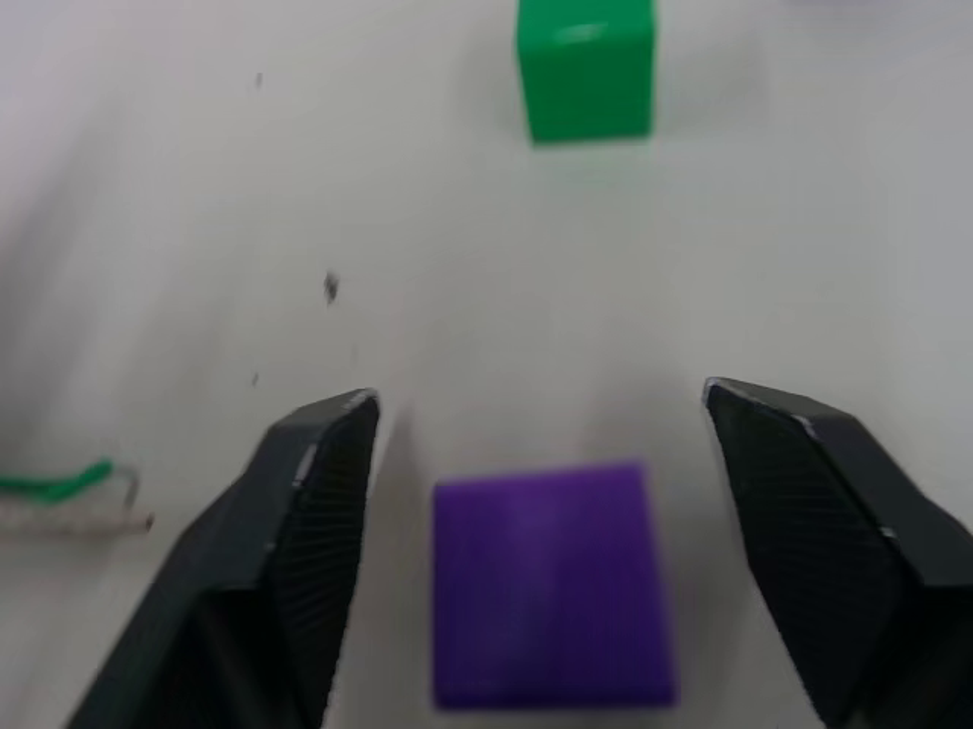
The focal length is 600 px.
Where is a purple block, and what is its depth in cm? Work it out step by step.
Pixel: (551, 585)
Endpoints: (434, 589), (661, 585)
Span in pixels = √((661 - 434)² + (589 - 585)²) = 227 px
Real span ≈ 3.0 cm
Depth = focal length · real span / span in pixels = 600 · 3.0 / 227 = 7.9 cm
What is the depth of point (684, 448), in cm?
10.1
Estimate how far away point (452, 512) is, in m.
0.086
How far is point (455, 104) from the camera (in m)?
0.155
